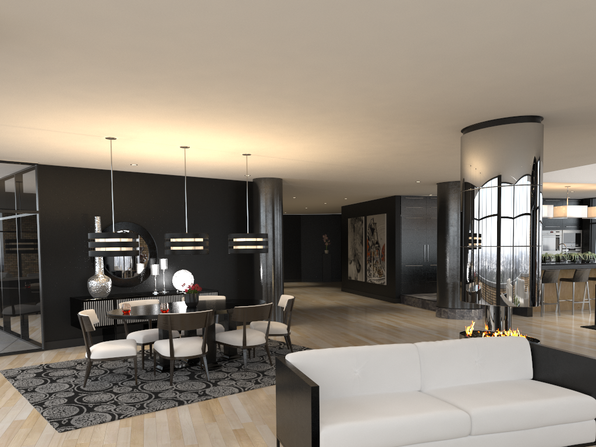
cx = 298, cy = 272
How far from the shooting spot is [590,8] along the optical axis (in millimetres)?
2670

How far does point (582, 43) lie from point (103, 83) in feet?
10.7

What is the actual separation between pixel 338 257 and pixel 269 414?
1644 centimetres

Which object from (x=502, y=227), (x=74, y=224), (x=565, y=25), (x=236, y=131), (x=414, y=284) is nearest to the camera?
(x=565, y=25)

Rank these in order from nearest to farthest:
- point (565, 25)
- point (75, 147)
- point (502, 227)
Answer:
1. point (565, 25)
2. point (502, 227)
3. point (75, 147)

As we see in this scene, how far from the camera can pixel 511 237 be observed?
5.01 meters

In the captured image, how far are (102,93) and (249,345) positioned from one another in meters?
3.26

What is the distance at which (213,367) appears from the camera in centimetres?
626

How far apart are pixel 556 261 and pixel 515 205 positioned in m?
6.89

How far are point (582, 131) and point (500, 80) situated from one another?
2.44m

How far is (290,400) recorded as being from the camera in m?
3.24

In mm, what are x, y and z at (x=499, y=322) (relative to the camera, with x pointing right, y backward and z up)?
(2083, -5306, -510)

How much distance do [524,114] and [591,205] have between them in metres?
11.2

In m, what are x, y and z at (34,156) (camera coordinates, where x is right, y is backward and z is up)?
(-3.51, -6.84, 1.55)

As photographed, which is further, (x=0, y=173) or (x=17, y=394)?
(x=0, y=173)

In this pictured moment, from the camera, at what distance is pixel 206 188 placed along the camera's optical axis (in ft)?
30.1

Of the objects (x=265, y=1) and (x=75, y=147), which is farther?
(x=75, y=147)

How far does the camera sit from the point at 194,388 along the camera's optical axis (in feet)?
17.8

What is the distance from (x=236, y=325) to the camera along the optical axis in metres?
6.78

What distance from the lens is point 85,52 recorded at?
3196 millimetres

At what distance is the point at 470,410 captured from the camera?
3.15 m

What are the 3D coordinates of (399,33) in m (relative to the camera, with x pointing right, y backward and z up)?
(0.59, -2.96, 1.38)

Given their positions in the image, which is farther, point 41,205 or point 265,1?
point 41,205
